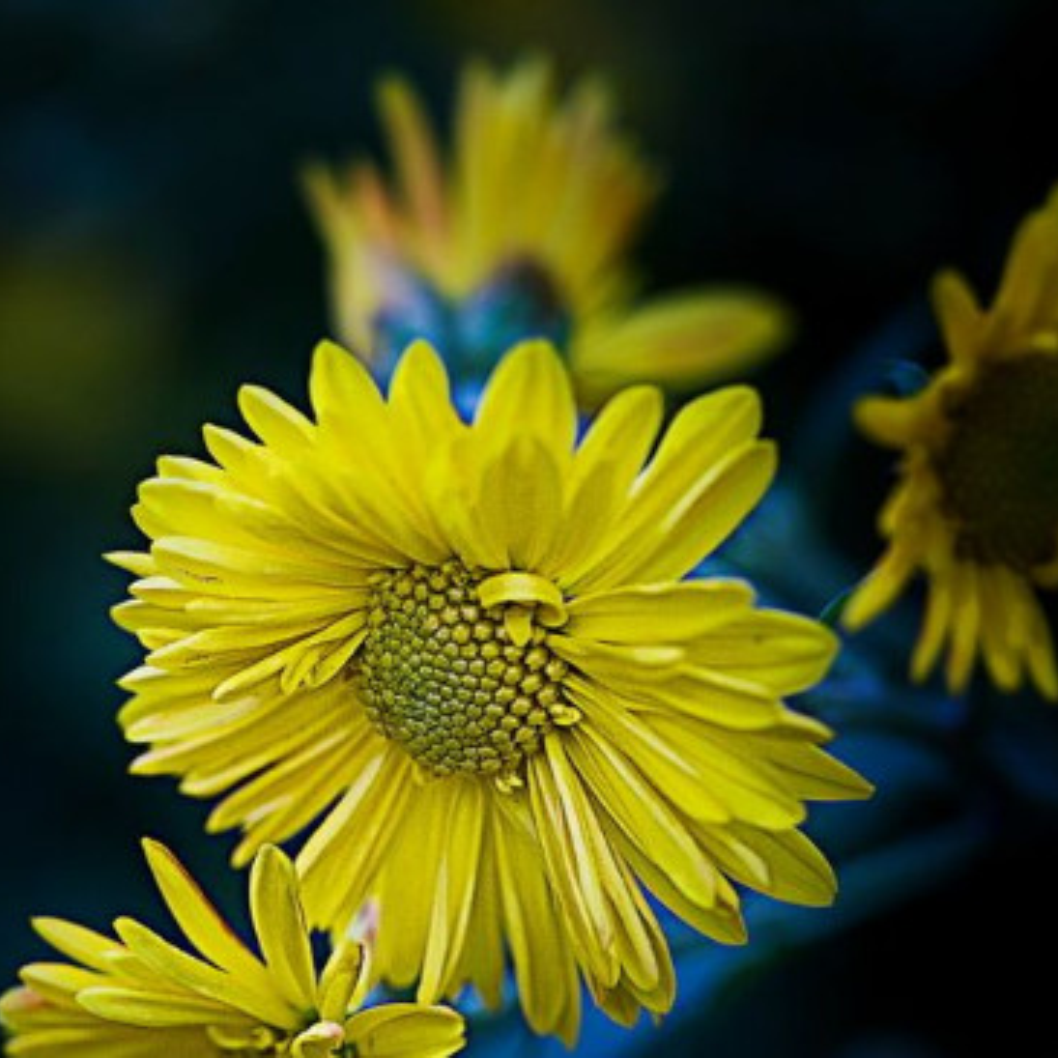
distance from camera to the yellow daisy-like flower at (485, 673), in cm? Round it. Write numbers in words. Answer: Twenty-one centimetres.
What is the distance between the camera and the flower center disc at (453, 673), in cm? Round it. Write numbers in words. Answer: Twenty-one centimetres.
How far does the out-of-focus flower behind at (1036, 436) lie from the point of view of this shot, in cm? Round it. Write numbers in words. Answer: Twenty-one centimetres.
